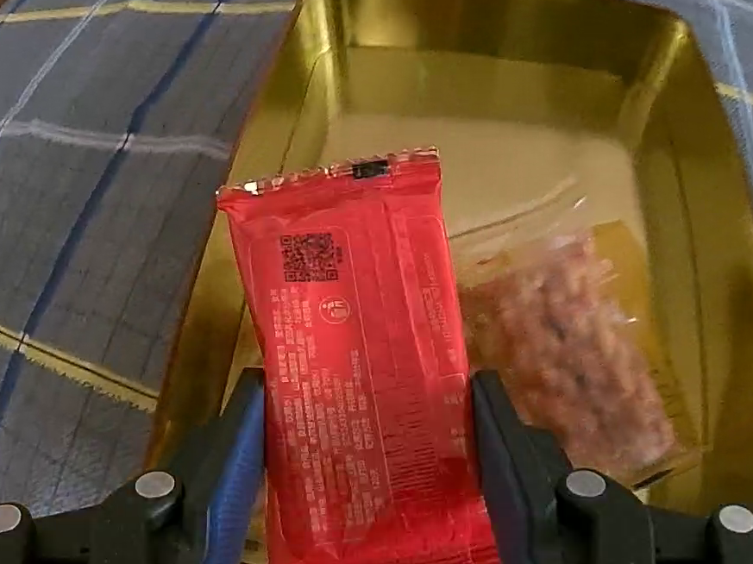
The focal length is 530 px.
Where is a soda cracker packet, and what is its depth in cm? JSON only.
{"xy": [375, 504], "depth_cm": 10.0}
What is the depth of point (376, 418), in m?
0.107
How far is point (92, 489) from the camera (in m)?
0.159
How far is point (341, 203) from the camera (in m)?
0.129
